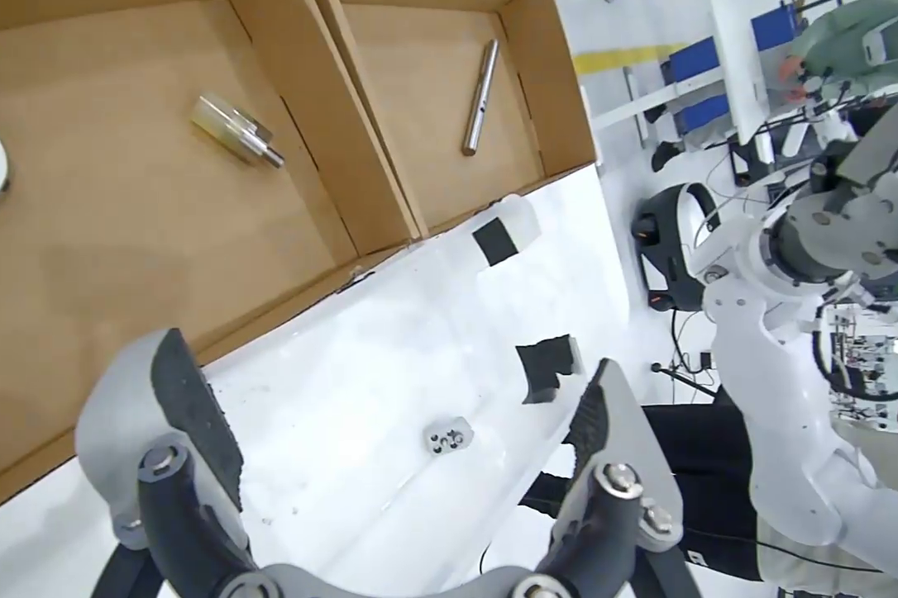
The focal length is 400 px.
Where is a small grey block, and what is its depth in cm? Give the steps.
Location: (450, 436)
Opposite edges: (424, 441), (472, 429)
Apparent span = sqrt((472 - 424)**2 + (441 - 429)**2) = 49 px
Physical span ~ 4.4 cm
Depth = focal length * physical span / apparent span = 400 * 4.4 / 49 = 35.9 cm
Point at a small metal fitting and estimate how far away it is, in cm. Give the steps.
Location: (237, 130)
Opposite edges: (227, 150), (251, 117)
Apparent span = sqrt((251 - 227)**2 + (150 - 117)**2) = 41 px
Physical span ~ 2.6 cm
Depth = focal length * physical span / apparent span = 400 * 2.6 / 41 = 25.4 cm
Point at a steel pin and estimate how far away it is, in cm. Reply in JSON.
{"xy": [480, 96], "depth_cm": 40.6}
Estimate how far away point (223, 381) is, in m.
0.252
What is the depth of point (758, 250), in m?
0.311
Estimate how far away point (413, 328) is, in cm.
35.5
